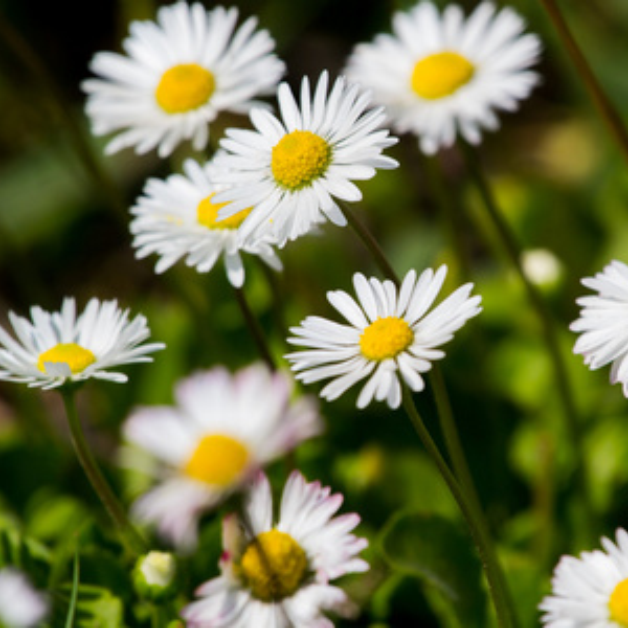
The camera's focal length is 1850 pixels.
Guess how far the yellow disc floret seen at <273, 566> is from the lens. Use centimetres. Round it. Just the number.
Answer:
21
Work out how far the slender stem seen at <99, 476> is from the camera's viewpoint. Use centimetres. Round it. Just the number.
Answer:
21
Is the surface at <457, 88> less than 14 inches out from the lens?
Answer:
yes
